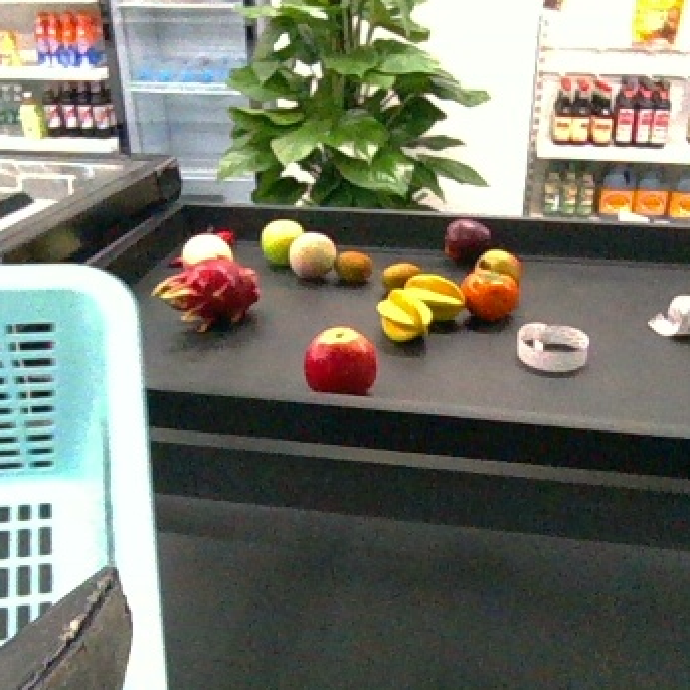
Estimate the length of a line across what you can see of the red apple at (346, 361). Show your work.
Real size: about 9.1 cm
Edges: (304, 361), (377, 361)
Apparent size = 377 - 304 = 73 px
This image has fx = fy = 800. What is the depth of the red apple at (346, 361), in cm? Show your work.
Distance = focal length * real size / apparent size = 800 * 9.1 / 73 = 99.7 cm
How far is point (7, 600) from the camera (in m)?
0.511
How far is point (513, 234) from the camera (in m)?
1.429
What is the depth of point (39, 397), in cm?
50.8
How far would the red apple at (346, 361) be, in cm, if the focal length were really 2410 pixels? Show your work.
Distance = focal length * real size / apparent size = 2410 * 9.1 / 73 = 300.4 cm
